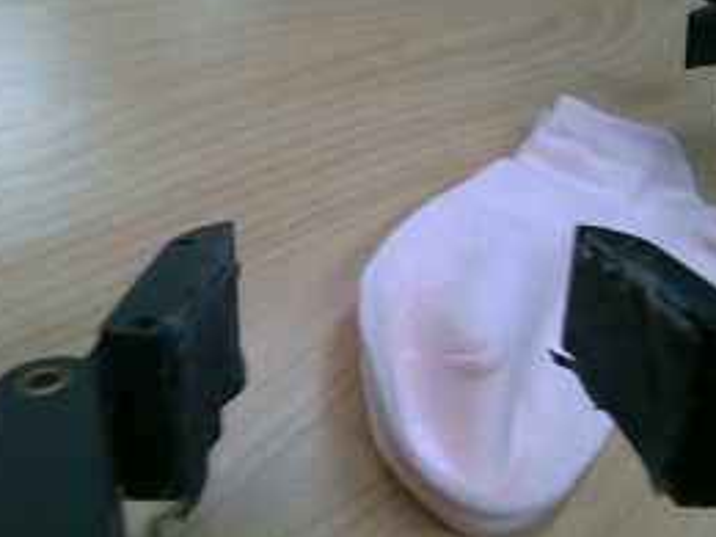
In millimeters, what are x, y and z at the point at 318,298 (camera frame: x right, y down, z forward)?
(-11, 8, 158)

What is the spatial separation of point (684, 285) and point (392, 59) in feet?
0.660

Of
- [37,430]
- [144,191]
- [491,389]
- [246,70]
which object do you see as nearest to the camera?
[37,430]

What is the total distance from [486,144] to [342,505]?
0.154 meters

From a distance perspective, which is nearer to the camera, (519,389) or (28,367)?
(28,367)

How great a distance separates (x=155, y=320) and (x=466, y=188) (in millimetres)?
139

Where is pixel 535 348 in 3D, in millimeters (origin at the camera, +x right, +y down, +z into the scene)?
(46, 21, 156)

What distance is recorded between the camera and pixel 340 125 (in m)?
0.212

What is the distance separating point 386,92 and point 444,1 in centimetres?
11.2

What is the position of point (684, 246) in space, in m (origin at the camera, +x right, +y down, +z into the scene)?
(0.115, -0.008, 0.212)

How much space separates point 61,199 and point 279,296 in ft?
0.206

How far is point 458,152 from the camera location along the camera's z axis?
0.222 metres

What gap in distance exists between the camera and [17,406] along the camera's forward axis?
6.3 cm

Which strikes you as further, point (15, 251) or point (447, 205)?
point (447, 205)

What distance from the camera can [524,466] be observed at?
13.4cm

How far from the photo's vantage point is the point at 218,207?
0.169m

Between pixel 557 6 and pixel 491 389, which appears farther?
pixel 557 6

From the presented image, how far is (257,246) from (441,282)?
51mm

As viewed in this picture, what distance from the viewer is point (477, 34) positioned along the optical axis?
29.9 centimetres

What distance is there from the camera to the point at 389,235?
18.2 cm

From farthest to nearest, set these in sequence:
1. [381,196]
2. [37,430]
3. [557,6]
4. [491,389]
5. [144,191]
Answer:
[557,6] → [381,196] → [144,191] → [491,389] → [37,430]

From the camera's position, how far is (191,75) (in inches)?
8.15

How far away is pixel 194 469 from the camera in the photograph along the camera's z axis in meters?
0.077
